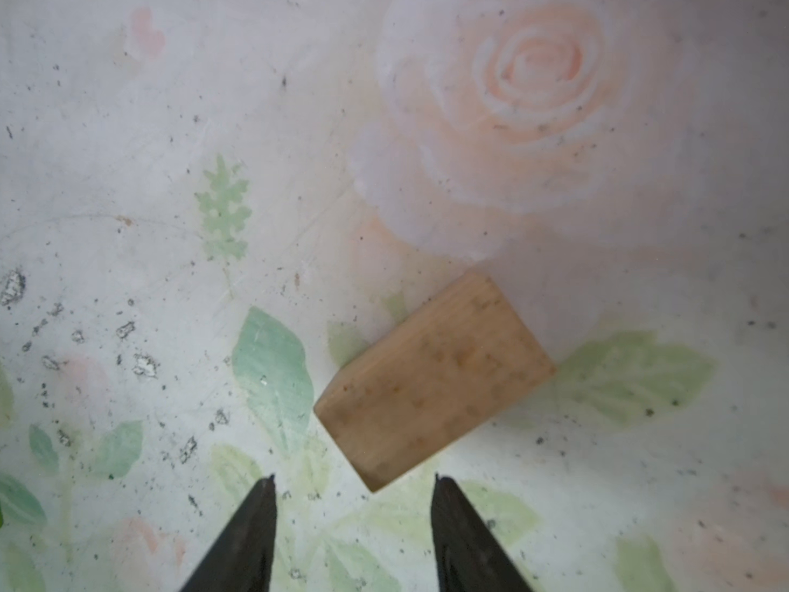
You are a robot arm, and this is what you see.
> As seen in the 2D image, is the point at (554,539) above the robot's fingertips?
no
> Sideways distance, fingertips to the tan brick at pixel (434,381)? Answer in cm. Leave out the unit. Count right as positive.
2.3
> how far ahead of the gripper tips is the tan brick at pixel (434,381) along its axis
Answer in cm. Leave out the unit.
1.6
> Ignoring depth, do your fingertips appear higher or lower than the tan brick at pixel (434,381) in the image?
lower
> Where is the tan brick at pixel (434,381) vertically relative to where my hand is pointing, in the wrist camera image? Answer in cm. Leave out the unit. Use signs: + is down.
-2.2
